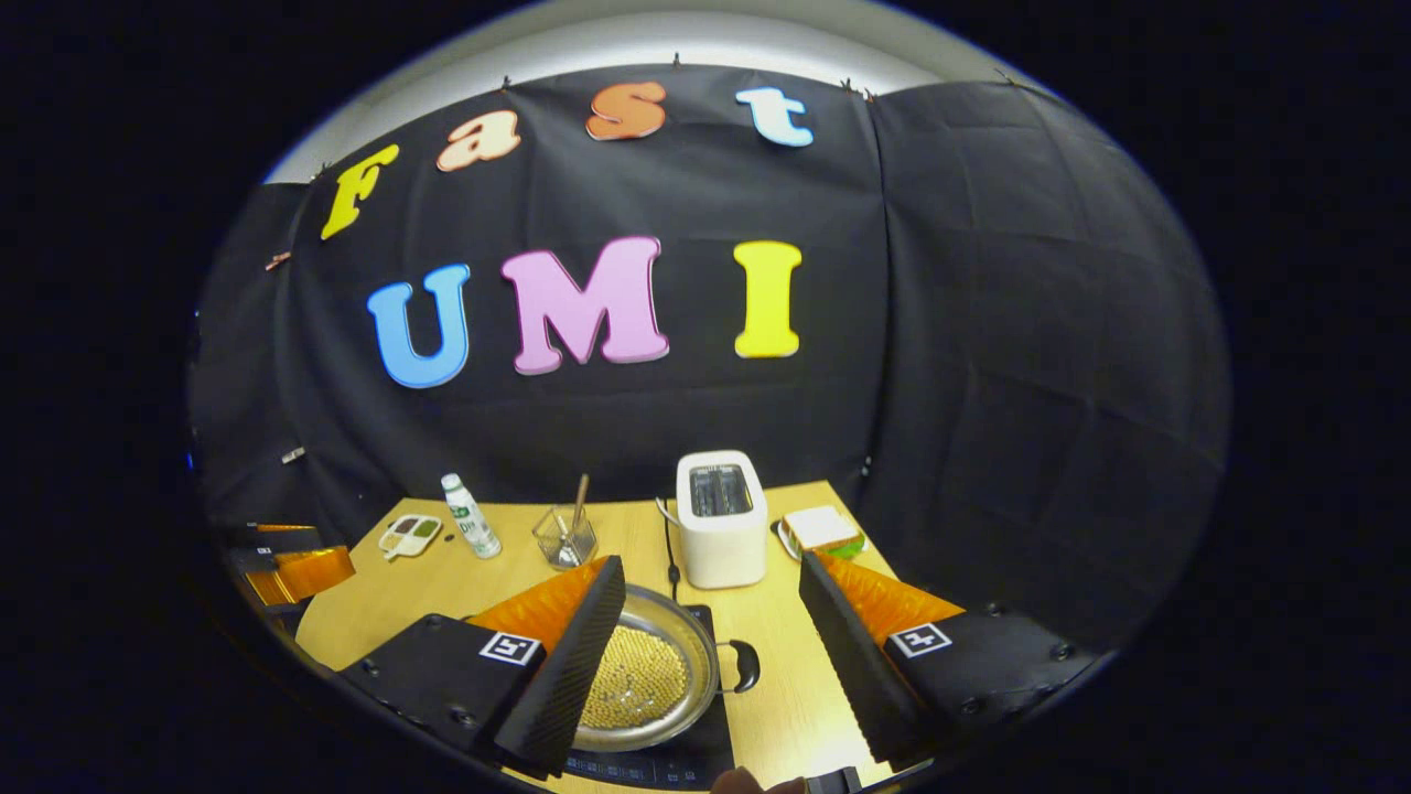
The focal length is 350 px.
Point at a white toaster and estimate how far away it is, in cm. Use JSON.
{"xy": [722, 518], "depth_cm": 46.2}
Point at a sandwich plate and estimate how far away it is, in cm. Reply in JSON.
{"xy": [821, 532], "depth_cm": 55.4}
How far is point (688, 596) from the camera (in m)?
0.492
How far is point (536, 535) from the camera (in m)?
0.521
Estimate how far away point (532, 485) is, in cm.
84.8
